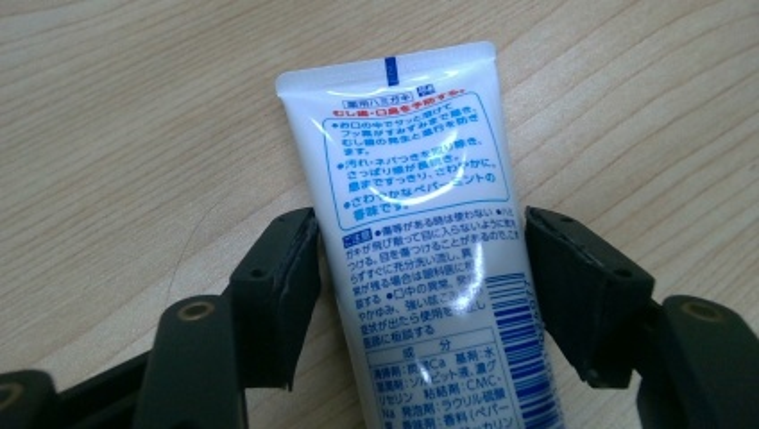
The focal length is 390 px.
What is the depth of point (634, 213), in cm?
11.0
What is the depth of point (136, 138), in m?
0.115
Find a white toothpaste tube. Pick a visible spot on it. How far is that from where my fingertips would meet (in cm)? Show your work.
Where the fingertips would meet: pixel (412, 240), depth ≈ 11.4 cm
White toothpaste tube: pixel (396, 118), depth ≈ 9.8 cm
Ahead = object depth - fingertip depth = 9.8 - 11.4 = -1.6 cm
Right of the fingertips ≈ -0.5 cm
Down from the fingertips ≈ -3.2 cm
Straight-line distance = √(ahead² + right² + down²) = √((-1.6)² + (-0.5)² + (-3.2)²) = 3.6 cm
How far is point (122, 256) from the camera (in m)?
0.110
